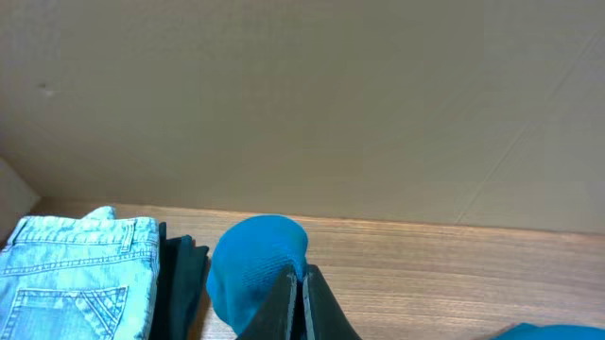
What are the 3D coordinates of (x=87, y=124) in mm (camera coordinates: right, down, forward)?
(-328, -71, 461)

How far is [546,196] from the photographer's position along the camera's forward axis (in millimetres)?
483

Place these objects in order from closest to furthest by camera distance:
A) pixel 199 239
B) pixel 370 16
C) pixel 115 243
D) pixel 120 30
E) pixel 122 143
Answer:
1. pixel 370 16
2. pixel 120 30
3. pixel 115 243
4. pixel 122 143
5. pixel 199 239

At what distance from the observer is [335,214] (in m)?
0.570

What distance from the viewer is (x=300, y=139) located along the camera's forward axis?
44.3 cm

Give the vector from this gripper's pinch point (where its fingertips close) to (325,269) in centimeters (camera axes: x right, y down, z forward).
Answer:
(3.8, 12.9, 40.9)

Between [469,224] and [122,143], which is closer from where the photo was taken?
[122,143]

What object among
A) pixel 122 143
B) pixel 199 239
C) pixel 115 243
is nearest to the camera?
pixel 115 243

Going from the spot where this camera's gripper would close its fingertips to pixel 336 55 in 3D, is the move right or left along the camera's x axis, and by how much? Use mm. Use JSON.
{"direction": "right", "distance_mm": 38}

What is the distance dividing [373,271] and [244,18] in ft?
1.351

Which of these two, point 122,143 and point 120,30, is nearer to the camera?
point 120,30

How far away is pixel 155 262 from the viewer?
0.429 meters

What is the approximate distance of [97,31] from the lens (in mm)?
351

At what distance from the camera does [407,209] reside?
1.767ft

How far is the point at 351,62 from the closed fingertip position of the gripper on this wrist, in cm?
30.6

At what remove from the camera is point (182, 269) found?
0.460 metres

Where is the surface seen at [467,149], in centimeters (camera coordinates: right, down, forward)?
(23.0, -2.9, 42.8)

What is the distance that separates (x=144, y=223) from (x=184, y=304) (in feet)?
0.434

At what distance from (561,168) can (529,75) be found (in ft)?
0.607

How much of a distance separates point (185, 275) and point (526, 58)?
515mm

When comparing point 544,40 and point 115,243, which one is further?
point 115,243

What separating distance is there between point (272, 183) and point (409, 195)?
0.231 meters

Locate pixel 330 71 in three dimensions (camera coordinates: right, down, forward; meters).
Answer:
(0.032, -0.117, 0.362)

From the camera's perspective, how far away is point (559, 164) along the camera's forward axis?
0.432m

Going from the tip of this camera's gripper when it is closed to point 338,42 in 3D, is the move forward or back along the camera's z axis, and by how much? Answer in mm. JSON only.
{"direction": "forward", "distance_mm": 240}

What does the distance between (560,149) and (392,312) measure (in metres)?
0.325

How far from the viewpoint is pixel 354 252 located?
52.4 centimetres
